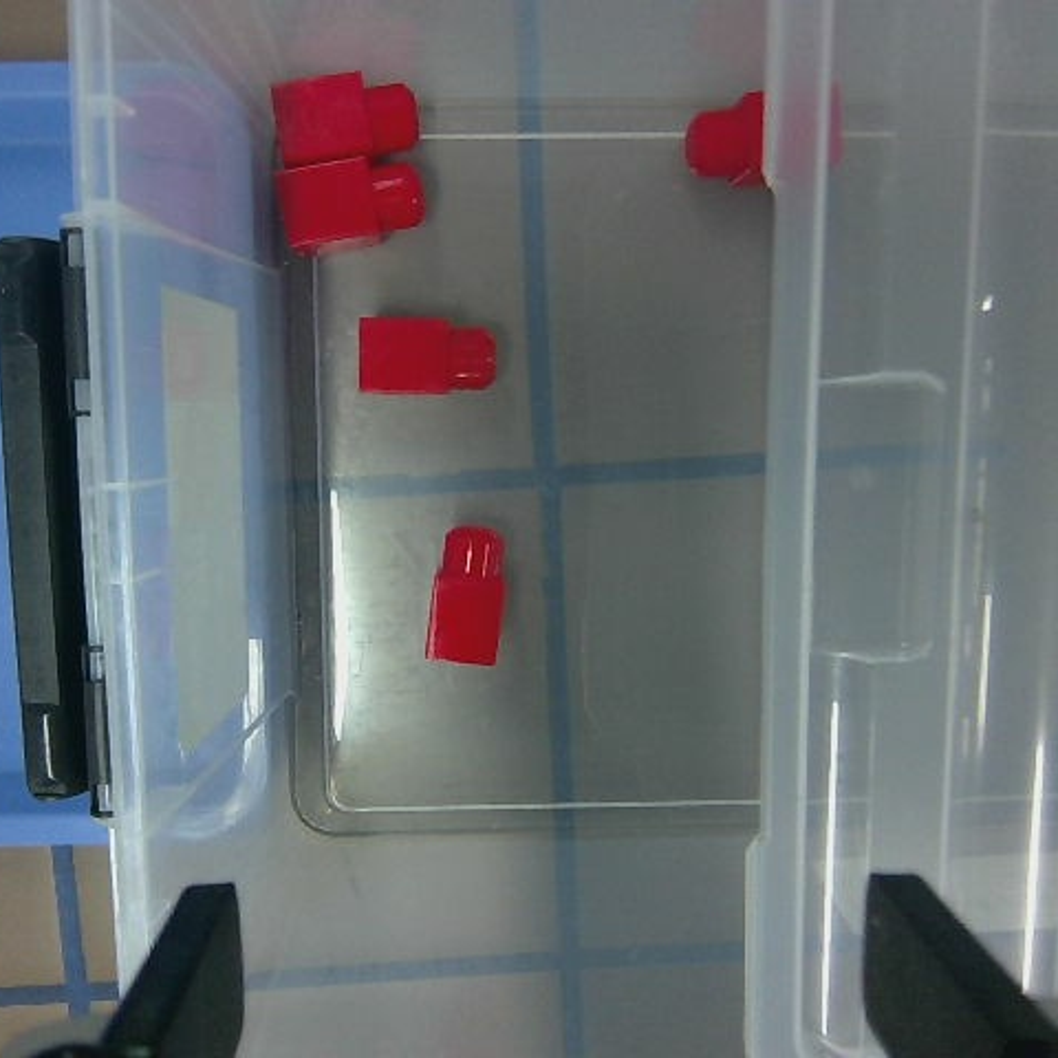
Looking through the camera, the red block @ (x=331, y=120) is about 0.412 m away.
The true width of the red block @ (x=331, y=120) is 0.033 m.
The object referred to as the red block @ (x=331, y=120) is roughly 0.057 m long.
